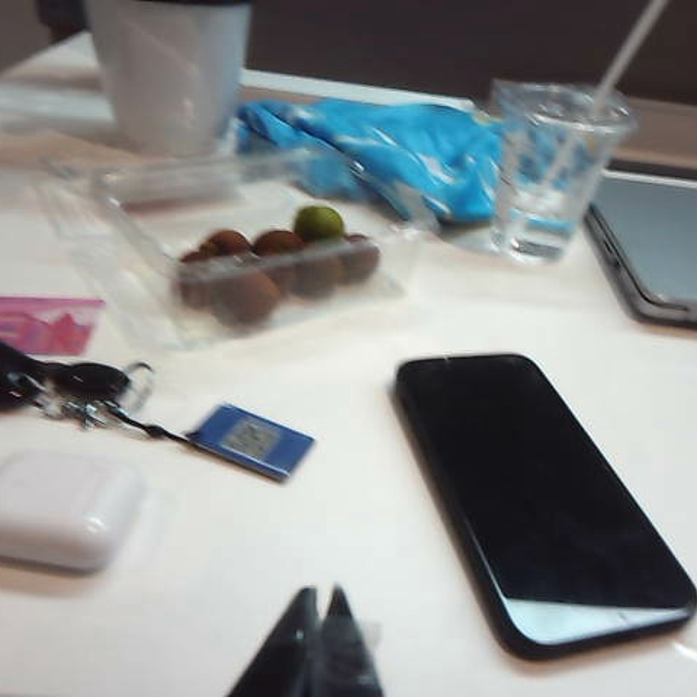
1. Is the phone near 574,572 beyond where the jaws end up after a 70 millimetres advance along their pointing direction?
yes
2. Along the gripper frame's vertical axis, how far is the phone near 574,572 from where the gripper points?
down: 116 millimetres
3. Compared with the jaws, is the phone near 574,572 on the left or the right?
right
